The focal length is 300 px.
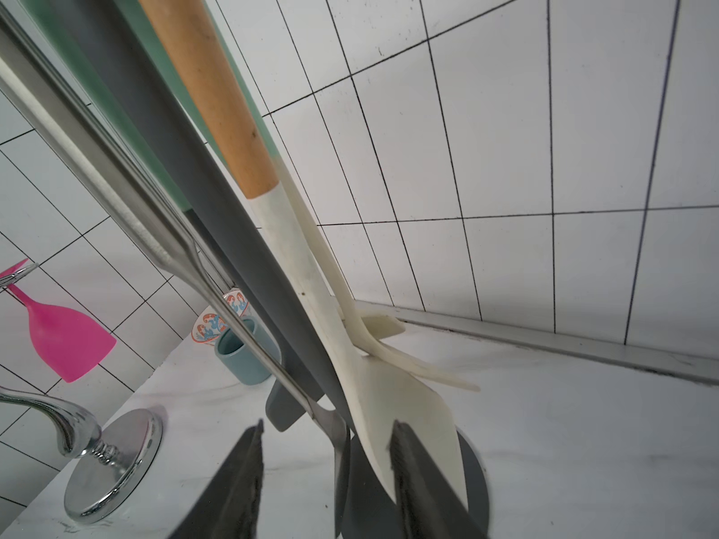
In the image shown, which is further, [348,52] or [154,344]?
[154,344]

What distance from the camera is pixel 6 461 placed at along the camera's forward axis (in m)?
0.444

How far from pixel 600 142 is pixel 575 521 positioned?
0.261 metres

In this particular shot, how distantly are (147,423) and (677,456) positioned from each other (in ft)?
2.004

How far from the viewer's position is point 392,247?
0.412 m

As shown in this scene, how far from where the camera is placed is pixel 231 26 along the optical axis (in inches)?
12.61

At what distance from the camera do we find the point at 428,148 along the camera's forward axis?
0.997 ft

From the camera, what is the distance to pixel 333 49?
0.934ft

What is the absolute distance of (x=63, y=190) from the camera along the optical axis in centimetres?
48.3

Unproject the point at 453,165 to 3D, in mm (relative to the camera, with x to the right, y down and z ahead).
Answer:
(88, -94, 303)

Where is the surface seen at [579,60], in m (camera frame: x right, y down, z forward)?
(0.144, -0.129, 0.219)

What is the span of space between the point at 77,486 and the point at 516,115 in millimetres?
688

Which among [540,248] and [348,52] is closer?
[348,52]

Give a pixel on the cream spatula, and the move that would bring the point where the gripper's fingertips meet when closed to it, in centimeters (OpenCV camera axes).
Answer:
(317, 289), offset (-0.9, -4.2, 4.3)

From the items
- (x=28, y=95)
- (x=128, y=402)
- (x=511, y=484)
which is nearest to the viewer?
(x=28, y=95)

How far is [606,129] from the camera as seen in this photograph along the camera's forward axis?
9.29 inches

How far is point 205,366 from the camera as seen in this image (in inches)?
20.65

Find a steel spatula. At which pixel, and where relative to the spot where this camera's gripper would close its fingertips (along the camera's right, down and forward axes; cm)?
(340, 447), offset (-0.5, 7.9, 14.1)

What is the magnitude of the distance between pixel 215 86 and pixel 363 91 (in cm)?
23.6
